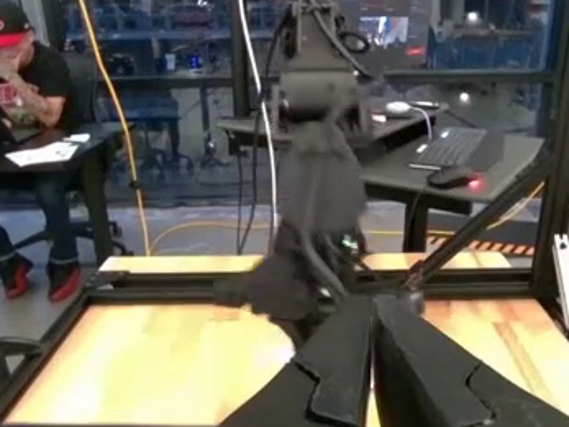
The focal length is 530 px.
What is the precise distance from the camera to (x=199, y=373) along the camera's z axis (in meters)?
0.658

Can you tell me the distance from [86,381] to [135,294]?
0.649ft

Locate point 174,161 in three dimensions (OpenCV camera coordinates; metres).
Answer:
(-0.740, -0.349, 3.685)

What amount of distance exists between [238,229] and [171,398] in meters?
2.583

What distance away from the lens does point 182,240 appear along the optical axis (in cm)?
307.9

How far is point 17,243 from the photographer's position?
2679 millimetres

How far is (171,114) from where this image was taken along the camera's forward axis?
3588mm

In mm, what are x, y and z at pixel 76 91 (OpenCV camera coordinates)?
(-871, -513, 2305)

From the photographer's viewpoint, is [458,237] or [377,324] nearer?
[377,324]

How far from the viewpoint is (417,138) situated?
55.97 inches

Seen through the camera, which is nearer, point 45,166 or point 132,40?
point 45,166

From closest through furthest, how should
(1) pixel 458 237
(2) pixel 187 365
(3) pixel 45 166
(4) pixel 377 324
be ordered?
(4) pixel 377 324, (2) pixel 187 365, (1) pixel 458 237, (3) pixel 45 166

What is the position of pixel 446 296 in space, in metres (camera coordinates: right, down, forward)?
(0.246, 0.126, 0.787)

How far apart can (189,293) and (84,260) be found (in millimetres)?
2040

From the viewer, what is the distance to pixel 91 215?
222.7 cm

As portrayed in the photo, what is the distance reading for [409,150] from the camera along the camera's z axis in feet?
4.360

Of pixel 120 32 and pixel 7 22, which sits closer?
pixel 7 22

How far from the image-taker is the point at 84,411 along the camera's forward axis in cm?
60.6

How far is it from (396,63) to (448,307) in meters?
0.908

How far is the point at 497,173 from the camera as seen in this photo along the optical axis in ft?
3.698

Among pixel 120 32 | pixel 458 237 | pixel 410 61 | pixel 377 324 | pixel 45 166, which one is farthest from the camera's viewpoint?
pixel 120 32

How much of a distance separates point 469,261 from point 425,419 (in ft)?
2.846

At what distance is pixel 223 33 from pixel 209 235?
130.8 cm
